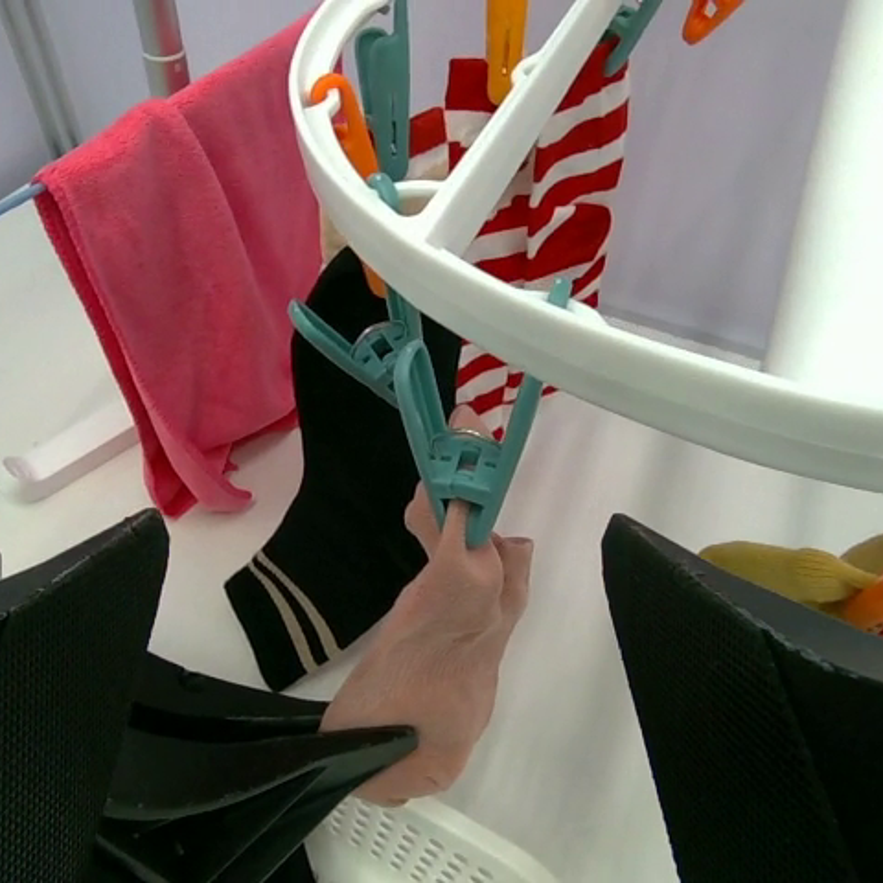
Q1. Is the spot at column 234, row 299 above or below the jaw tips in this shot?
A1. Above

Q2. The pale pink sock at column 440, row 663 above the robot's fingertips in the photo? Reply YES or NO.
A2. NO

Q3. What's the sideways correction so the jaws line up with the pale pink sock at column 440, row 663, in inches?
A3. Right 0.7 inches

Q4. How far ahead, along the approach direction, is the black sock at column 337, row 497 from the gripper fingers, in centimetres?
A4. 11.4 centimetres

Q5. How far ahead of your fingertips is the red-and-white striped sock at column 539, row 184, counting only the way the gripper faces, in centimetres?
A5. 25.7 centimetres

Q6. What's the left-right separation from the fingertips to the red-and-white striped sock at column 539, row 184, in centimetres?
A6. Right 7.6 centimetres

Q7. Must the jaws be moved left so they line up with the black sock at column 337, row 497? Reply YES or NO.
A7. YES

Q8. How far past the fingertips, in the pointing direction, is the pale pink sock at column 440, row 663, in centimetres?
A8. 0.6 centimetres

